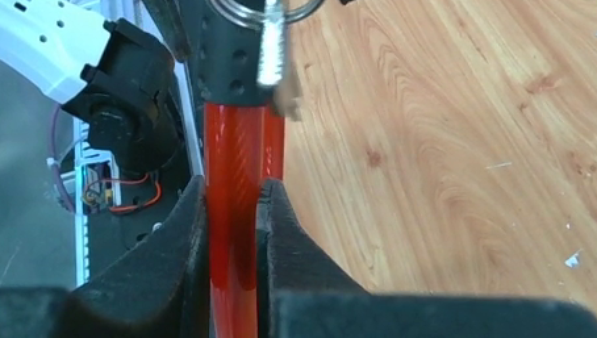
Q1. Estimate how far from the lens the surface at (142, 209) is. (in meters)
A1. 0.520 meters.

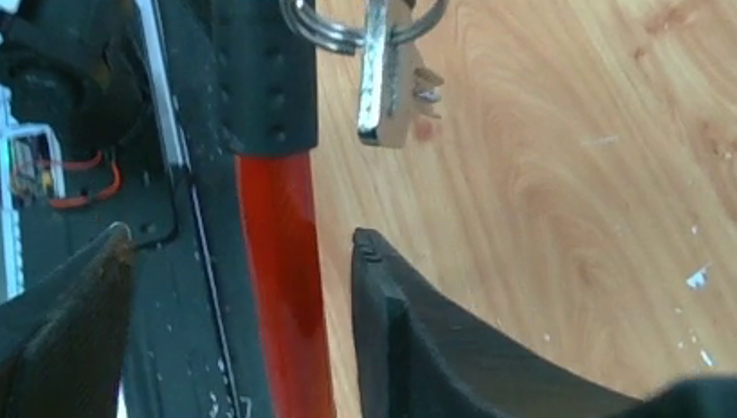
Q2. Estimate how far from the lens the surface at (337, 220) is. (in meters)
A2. 0.477 meters.

